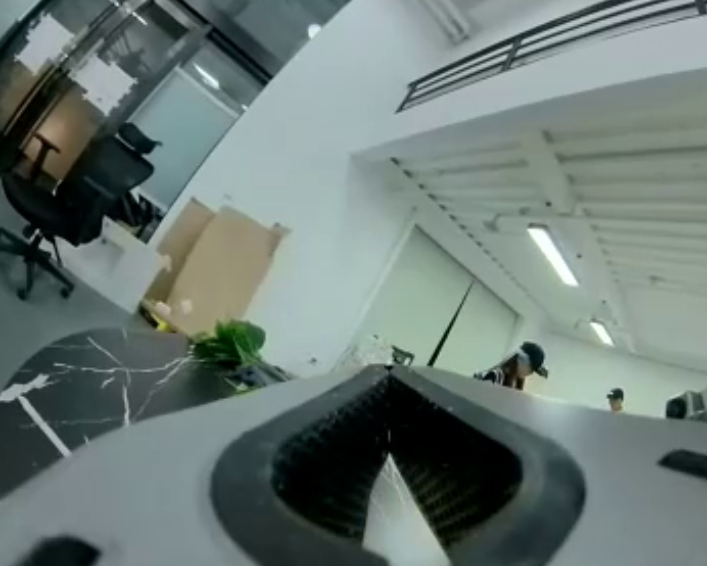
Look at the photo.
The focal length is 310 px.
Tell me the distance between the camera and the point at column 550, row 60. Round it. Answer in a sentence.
From the viewpoint of this photo, the point at column 550, row 60 is 1.4 meters away.
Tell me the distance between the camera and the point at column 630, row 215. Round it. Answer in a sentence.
From the viewpoint of this photo, the point at column 630, row 215 is 2.0 meters away.
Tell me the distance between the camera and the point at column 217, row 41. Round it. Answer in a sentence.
From the viewpoint of this photo, the point at column 217, row 41 is 2.6 meters away.
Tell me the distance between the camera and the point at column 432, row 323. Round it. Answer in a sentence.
From the viewpoint of this photo, the point at column 432, row 323 is 4.6 meters away.
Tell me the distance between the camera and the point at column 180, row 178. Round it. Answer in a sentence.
From the viewpoint of this photo, the point at column 180, row 178 is 2.8 meters away.
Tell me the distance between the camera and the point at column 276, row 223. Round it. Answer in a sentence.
From the viewpoint of this photo, the point at column 276, row 223 is 3.1 meters away.
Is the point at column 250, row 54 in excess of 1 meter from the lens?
yep
